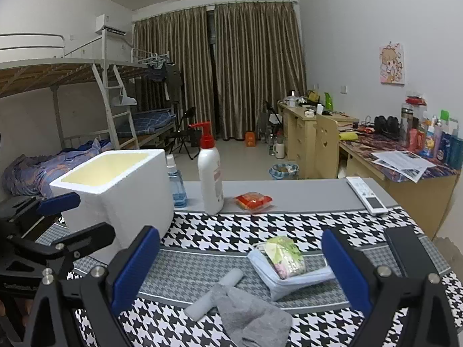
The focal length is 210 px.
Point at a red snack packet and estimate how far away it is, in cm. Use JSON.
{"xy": [253, 201], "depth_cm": 44.7}
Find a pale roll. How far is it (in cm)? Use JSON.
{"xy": [201, 306], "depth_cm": 22.6}
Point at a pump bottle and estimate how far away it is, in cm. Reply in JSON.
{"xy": [210, 172], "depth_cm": 40.7}
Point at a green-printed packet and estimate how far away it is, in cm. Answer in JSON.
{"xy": [283, 253], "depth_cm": 29.0}
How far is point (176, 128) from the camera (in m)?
3.793
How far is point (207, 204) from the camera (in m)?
0.433
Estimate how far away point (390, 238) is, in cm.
29.7
